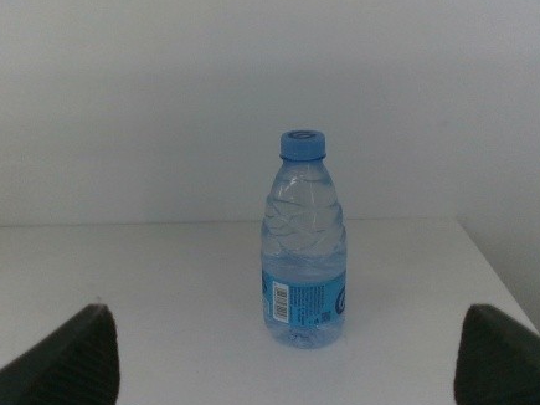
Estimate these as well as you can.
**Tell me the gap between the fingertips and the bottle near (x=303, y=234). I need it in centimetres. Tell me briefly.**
Roughly 27.7 centimeters.

